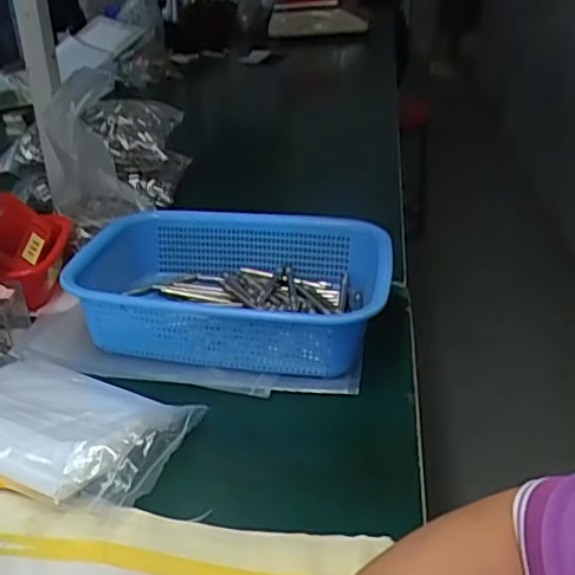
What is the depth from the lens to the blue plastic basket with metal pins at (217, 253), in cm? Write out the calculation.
Opposite edges: (61, 278), (388, 299)
Physical span across the line of sight ≈ 31.0 cm
Apparent span = √((388 - 61)² + (299 - 278)²) = 328 px
Focal length ≈ 660 px
Depth = focal length × physical span / apparent span = 660 × 31.0 / 328 = 62.4 cm
